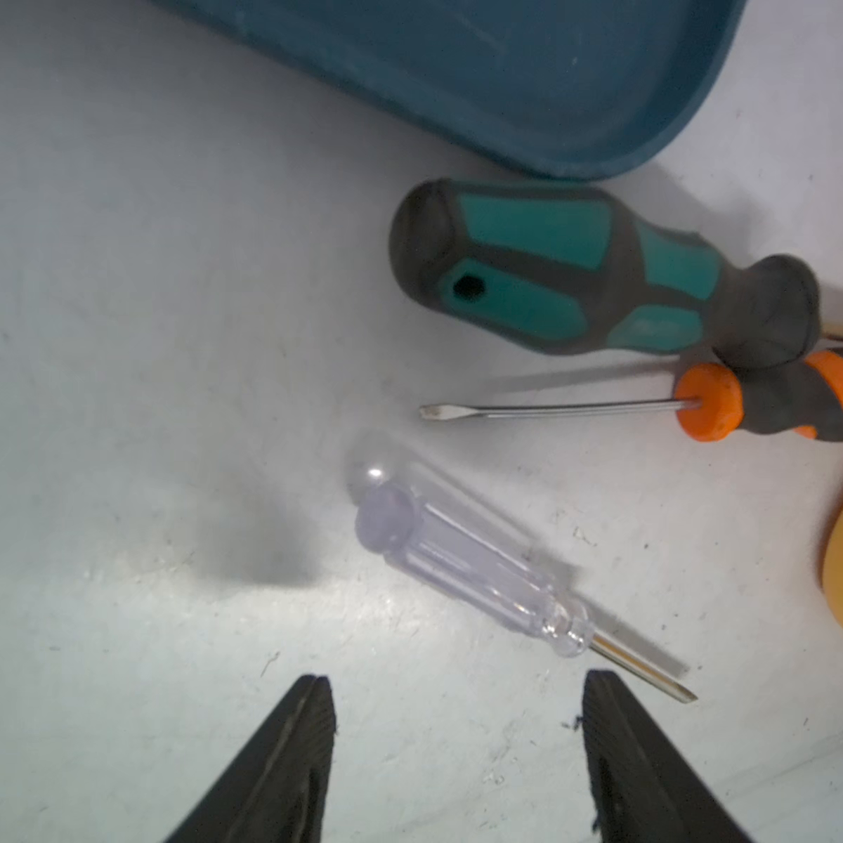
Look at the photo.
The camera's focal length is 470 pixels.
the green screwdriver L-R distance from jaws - 1.5 centimeters to the right
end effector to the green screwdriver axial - 1.8 centimeters
